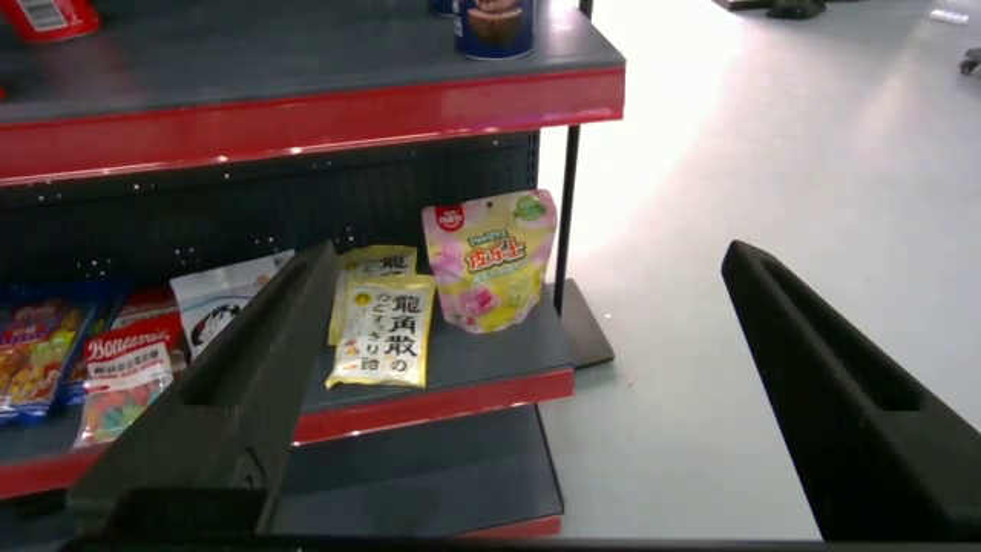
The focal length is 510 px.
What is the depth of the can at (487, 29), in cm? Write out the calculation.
Physical span ≈ 6.2 cm
Opposite edges: (454, 29), (534, 29)
Span in the image = 534 − 454 = 80 px
Distance from the camera = focal length × physical span / span in the image = 510 × 6.2 / 80 = 39.5 cm
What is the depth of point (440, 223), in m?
0.629
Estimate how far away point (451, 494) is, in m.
1.003
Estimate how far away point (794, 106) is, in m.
2.347
